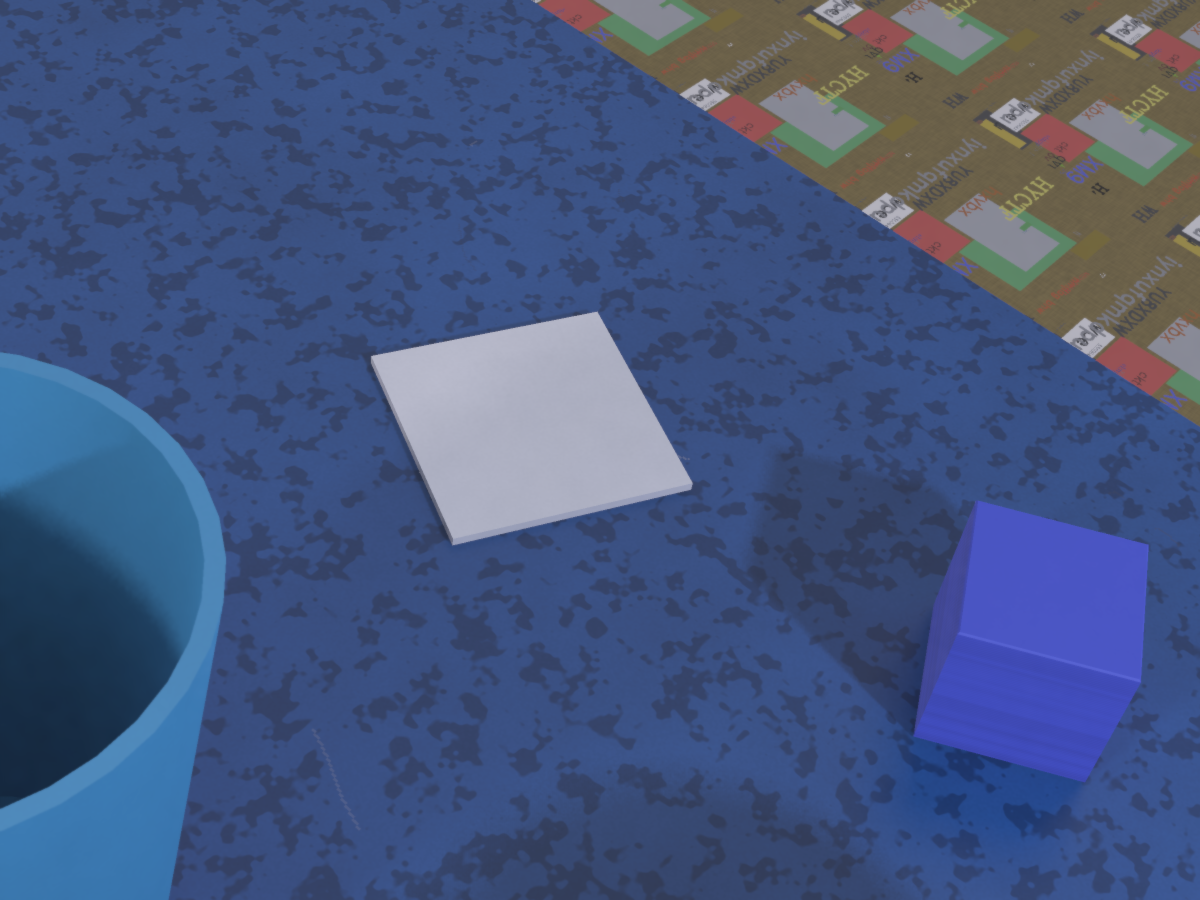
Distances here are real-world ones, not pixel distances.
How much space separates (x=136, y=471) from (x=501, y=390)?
0.160m

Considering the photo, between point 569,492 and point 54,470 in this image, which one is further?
point 569,492

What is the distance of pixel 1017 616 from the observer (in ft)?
1.244

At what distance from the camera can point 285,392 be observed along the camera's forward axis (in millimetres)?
443

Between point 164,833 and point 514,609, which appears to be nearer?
point 164,833

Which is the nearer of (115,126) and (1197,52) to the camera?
(115,126)

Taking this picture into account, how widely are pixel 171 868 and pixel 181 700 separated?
6.4 cm

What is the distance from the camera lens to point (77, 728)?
34.5 centimetres

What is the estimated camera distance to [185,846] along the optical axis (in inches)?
14.33

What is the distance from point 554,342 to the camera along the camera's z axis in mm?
461

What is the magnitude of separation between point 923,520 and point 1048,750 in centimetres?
6.7

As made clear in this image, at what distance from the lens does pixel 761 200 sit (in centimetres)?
50.9

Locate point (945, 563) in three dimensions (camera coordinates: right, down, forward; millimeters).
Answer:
(76, 25, 433)

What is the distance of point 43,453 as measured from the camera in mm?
306

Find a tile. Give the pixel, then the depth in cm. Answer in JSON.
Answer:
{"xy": [528, 426], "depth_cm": 44.2}

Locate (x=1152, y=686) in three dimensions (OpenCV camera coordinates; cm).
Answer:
(11.7, 5.0, 41.7)

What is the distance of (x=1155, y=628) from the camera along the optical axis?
1.405 feet

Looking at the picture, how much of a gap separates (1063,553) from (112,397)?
0.193 m
